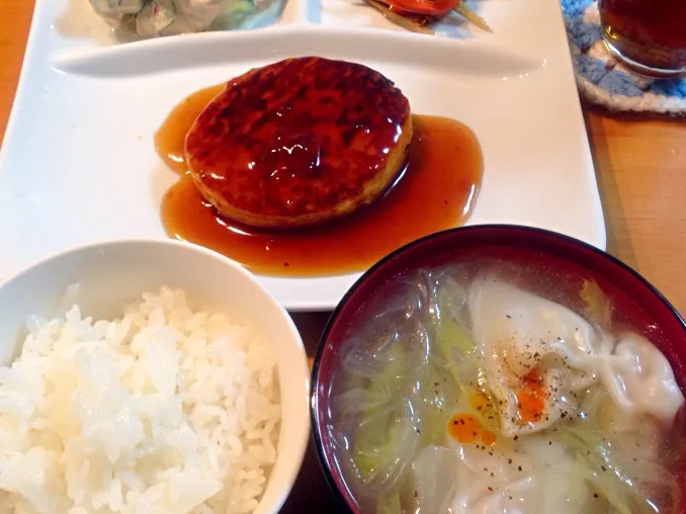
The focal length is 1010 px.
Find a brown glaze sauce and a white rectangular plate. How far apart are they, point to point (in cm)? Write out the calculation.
Brown glaze sauce: pixel (340, 239), depth: about 37.6 cm
White rectangular plate: pixel (138, 85), depth: about 41.1 cm
Gap across the image: about 10.3 cm
Depth gap = 41.1 - 37.6 = 3.5 cm
Total distance = sqrt(gap across the image^2 + depth gap^2) = sqrt(10.3^2 + 3.5^2) = 10.9 cm
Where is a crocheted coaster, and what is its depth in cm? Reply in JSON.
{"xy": [649, 93], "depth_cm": 40.3}
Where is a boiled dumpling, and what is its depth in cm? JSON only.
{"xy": [530, 354], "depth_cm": 28.6}
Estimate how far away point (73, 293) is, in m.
0.308
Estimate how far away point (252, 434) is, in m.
0.293
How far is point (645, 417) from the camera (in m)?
0.276
